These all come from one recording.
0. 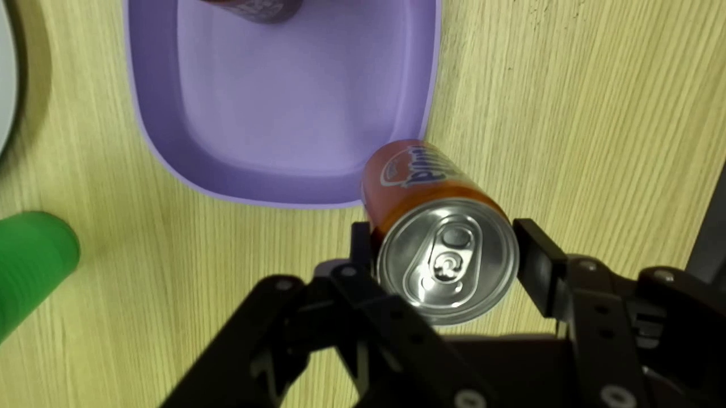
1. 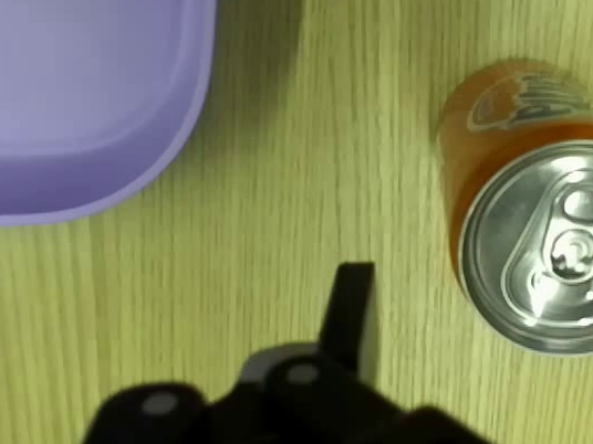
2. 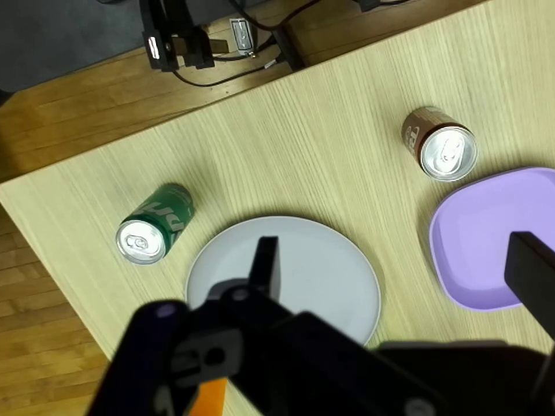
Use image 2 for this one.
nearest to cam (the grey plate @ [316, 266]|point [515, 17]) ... point [515, 17]
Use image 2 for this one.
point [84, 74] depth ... 137.0 cm
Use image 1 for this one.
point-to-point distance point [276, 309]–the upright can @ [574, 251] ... 15.0 cm
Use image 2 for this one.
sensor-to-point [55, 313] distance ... 166.7 cm
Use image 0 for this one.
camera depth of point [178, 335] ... 34.9 cm
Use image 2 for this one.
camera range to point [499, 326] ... 57.1 cm
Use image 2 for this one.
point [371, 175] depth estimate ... 51.5 cm
